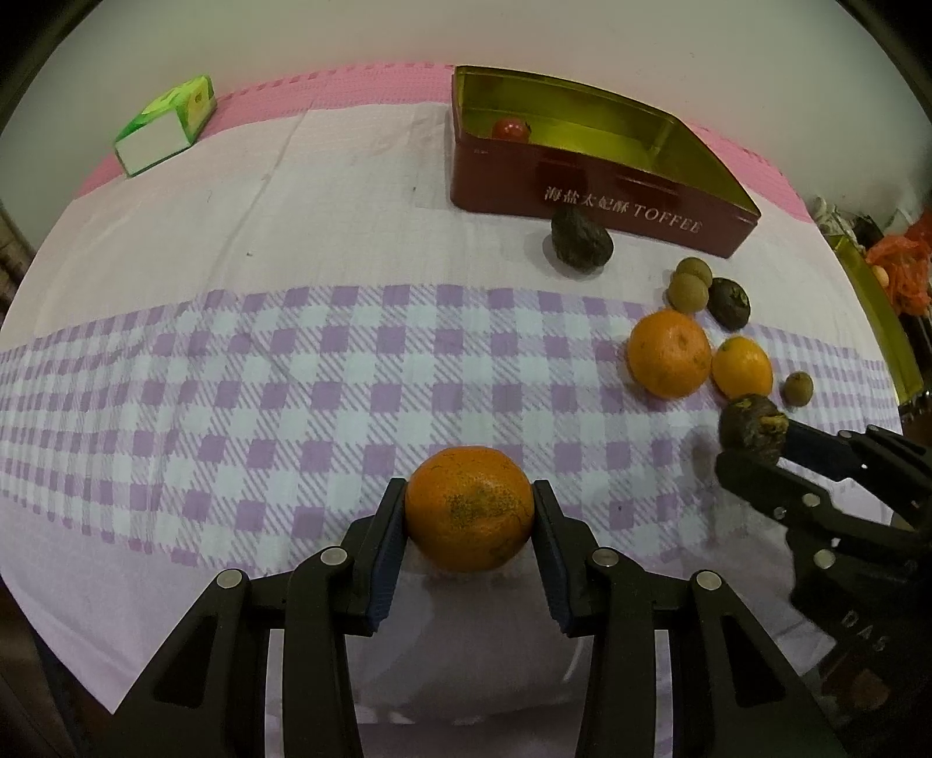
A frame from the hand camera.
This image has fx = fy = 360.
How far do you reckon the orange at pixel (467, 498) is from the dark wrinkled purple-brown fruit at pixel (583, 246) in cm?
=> 13.9 cm.
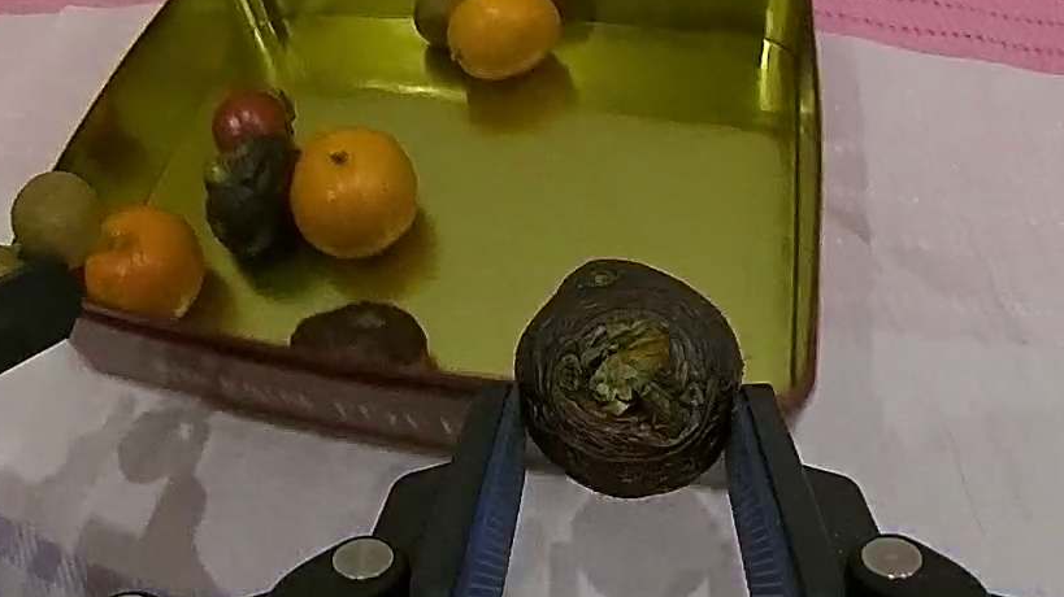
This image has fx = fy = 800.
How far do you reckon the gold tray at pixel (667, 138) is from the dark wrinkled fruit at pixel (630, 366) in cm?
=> 17.2 cm.
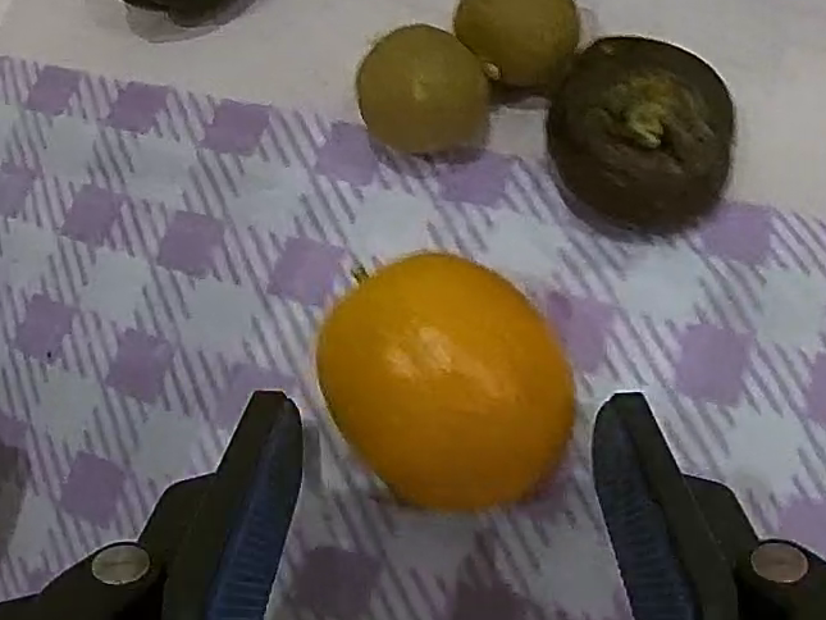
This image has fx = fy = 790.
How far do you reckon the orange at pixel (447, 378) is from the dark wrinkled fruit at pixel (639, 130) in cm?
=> 5.2 cm.
